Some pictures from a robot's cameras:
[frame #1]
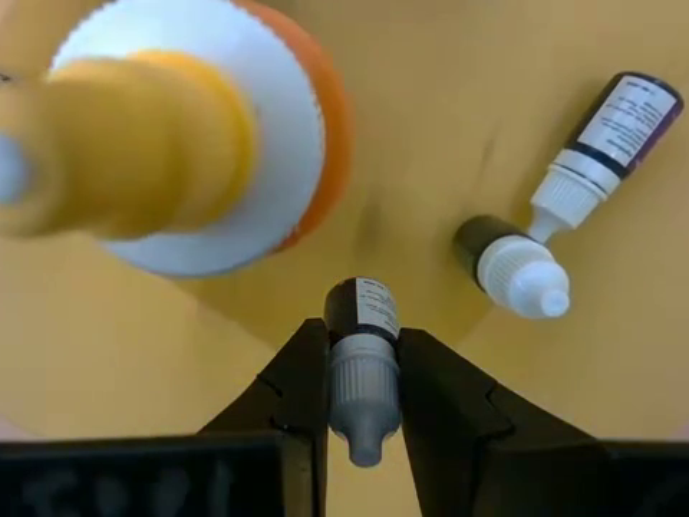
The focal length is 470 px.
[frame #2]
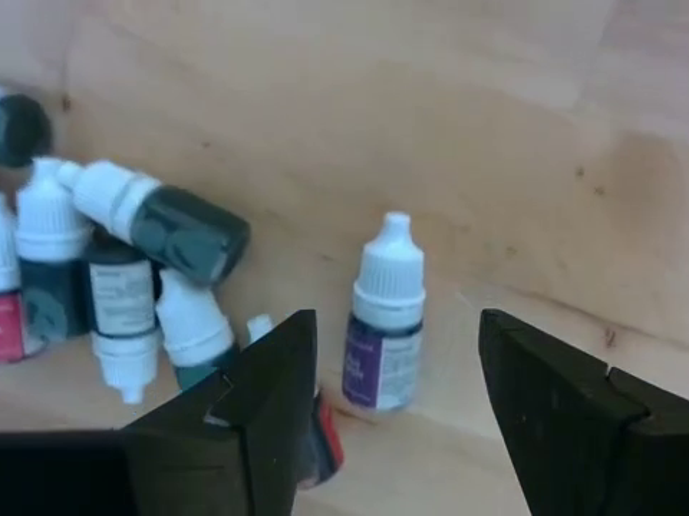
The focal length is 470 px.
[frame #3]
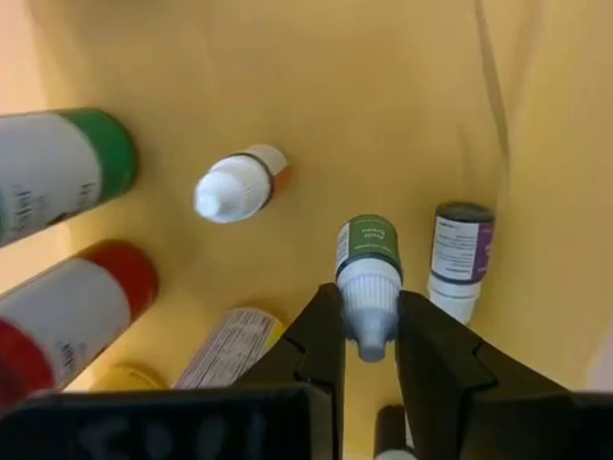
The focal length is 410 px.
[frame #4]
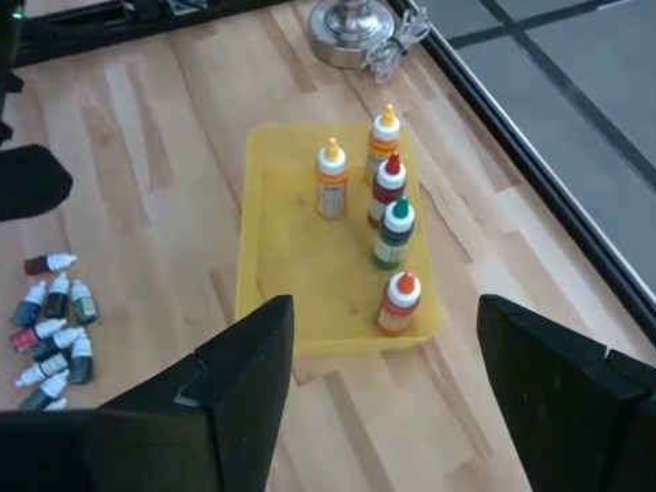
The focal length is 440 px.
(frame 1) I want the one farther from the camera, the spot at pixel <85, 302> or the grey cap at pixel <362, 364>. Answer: spot at pixel <85, 302>
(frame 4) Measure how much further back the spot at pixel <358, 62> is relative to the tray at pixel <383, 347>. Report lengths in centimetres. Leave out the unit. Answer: 19.2
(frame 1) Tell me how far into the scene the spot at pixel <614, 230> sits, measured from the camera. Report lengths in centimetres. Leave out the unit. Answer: 14.6
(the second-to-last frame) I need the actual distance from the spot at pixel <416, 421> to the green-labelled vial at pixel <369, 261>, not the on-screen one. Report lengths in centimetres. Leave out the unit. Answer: 3.8
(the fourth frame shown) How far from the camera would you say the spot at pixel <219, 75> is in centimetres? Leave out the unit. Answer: 63.5
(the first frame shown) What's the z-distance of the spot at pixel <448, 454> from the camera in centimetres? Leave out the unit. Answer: 7.0
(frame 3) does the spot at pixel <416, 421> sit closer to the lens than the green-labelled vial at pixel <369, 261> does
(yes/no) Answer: Yes.
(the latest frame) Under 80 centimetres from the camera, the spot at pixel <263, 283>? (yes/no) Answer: Yes.
